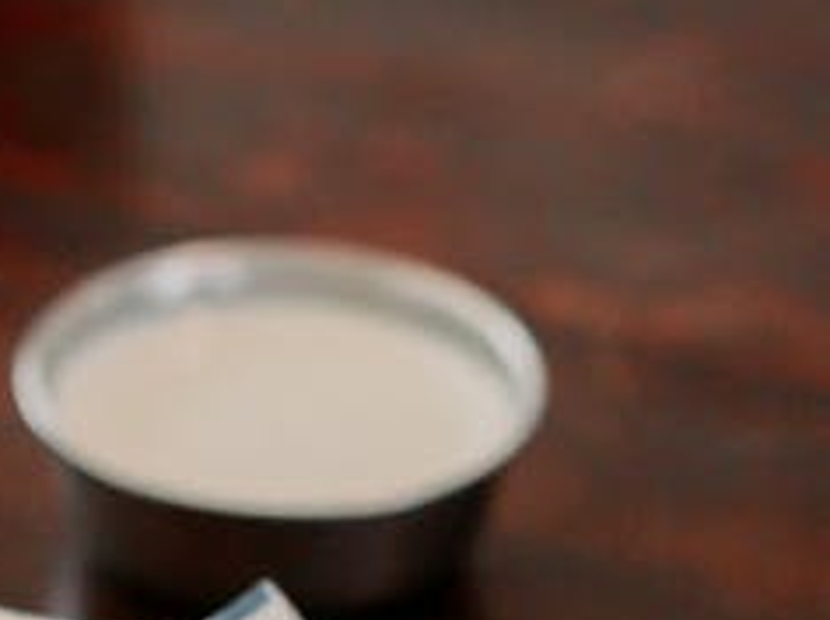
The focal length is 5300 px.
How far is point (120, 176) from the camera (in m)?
0.79
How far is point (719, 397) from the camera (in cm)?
73.2
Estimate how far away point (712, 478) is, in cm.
71.0
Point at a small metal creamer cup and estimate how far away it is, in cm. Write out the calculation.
Location: (239, 527)
Opposite edges: (29, 429), (534, 429)
Size in pixels = 534 − 29 = 505 px
Physical size ≈ 6.3 cm
Distance from the camera = focal length × physical size ÷ size in pixels = 5300 × 6.3 ÷ 505 = 66.1 cm
